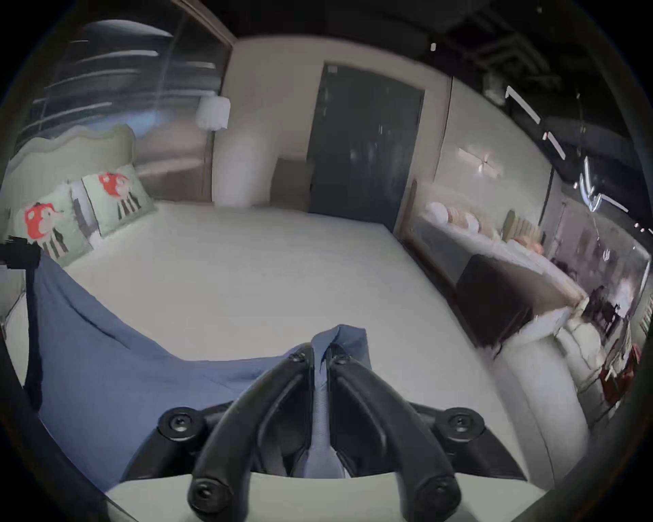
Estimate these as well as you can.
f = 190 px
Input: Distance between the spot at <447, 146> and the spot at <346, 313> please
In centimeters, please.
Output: 308.9 centimeters
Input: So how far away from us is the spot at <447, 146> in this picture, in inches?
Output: 86.1 inches
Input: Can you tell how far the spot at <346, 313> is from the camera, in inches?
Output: 17.8 inches
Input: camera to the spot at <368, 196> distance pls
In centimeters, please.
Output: 261.2 centimeters
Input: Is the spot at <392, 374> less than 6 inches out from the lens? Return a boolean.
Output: False
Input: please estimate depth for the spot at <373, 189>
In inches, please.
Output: 101.0 inches
